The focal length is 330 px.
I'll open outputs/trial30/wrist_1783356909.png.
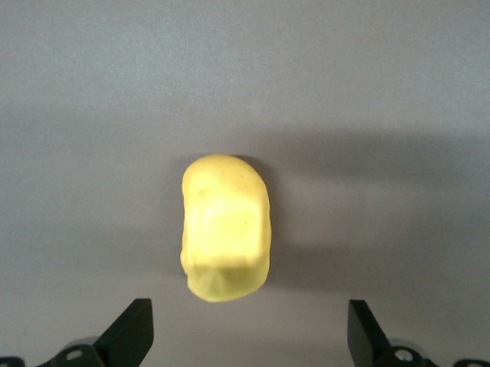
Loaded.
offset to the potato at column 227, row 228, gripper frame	left: 1 cm, up: 4 cm and forward: 3 cm
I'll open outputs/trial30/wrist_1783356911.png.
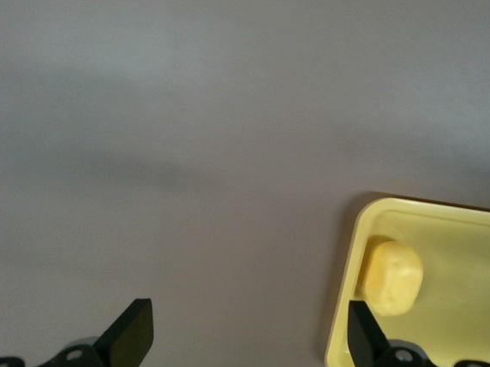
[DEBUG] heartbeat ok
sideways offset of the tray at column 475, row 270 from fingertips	right: 26 cm
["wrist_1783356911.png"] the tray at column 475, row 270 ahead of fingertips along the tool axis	24 cm
